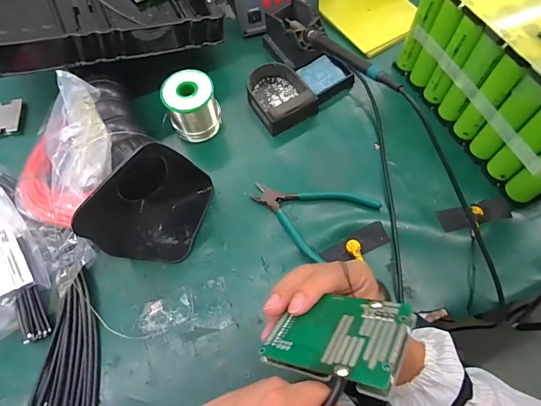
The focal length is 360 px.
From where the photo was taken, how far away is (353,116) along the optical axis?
51.9 cm

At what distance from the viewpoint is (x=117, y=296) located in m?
0.427

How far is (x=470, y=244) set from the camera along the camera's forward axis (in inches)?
16.80

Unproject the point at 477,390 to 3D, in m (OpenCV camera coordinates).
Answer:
(0.183, 0.166, 0.324)

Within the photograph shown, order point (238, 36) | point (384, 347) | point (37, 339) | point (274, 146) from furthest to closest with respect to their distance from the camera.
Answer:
point (238, 36)
point (274, 146)
point (37, 339)
point (384, 347)

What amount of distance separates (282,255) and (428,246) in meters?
0.172

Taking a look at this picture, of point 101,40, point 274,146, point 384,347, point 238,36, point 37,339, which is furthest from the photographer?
point 238,36

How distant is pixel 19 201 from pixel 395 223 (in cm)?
46.8

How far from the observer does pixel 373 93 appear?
52.7cm

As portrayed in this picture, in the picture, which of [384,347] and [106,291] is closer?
[384,347]

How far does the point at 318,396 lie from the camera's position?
0.189 meters

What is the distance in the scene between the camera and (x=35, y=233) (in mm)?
435

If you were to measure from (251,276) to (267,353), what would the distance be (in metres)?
0.213

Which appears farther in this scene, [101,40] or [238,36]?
[238,36]

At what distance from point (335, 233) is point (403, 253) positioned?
8.1 centimetres

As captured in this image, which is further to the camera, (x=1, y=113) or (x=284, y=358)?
(x=1, y=113)

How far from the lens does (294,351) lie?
215mm

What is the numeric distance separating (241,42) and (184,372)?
1.618 ft

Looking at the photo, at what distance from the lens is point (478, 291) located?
16.26 inches

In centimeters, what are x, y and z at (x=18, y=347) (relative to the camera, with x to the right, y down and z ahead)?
(-28.4, 16.3, 39.7)

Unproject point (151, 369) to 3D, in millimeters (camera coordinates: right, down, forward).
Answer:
(-131, 183, 393)

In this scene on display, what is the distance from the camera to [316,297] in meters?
0.244

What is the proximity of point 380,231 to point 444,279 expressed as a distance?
0.287ft
